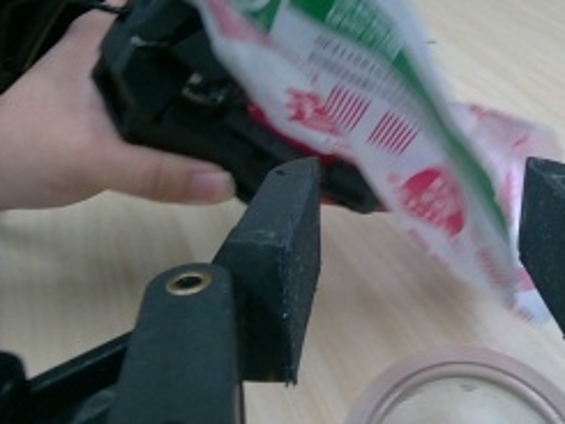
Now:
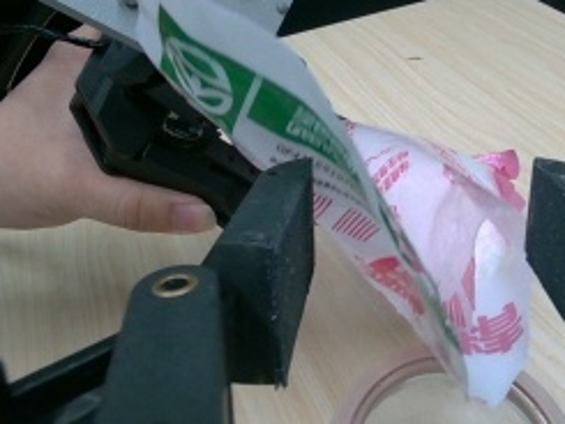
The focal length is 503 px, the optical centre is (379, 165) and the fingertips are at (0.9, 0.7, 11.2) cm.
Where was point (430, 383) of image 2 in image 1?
[447, 387]
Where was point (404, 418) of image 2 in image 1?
[420, 419]
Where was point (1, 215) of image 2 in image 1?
[17, 189]
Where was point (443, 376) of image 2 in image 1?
[461, 380]
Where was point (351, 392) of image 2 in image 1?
[365, 399]
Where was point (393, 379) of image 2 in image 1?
[409, 383]
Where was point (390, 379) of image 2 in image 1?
[406, 384]
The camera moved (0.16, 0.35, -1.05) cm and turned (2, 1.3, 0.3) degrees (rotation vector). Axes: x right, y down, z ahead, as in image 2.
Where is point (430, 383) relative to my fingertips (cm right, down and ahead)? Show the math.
Match in image 1: (447, 387)
Lens distortion: small
Corrected for the turn = (447, 387) rotated by (-2, -1.3, -0.3) degrees = (438, 407)
Disparity in y = 407 - 383 = 24 px
Pixels from centre = 407 - 165 = 242 px
Depth = (focal length * move down - pixels from centre * move ahead) / disparity = (503 * 0.35 - 242 * (-1.05)) / 24 = (176.05 - (-254.1)) / 24 = 430.15 / 24 = 17.9 cm
Right of the camera = (x - centre x) * depth / focal length = (430 - 379) * 17.9 / 503 = 1.8 cm
Down from the camera = (y - centre y) * depth / focal length = (383 - 165) * 17.9 / 503 = 7.8 cm
Offset = (right, down, depth) - fingertips = (1.8, 7.8, 17.9) - (0.9, 0.7, 11.2) = (0.9, 7.1, 6.7) cm
Would closing now pinch that exact spot? no
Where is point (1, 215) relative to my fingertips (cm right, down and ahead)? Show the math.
Match in image 1: (17, 189)
Lens distortion: small
Corrected for the turn = (17, 189) rotated by (-2, -1.3, -0.3) degrees = (-1, 209)
Disparity in y = 209 - 215 = -6 px, too small to triangulate
Estimated depth ≈ 21.5 cm
Right of the camera ≈ -16.4 cm
Down from the camera ≈ 2.2 cm
Offset = (right, down, depth) - fingertips = (-16.4, 2.2, 21.5) - (0.9, 0.7, 11.2) = (-17.3, 1.5, 10.3) cm
Would closing now pinch that exact spot? no
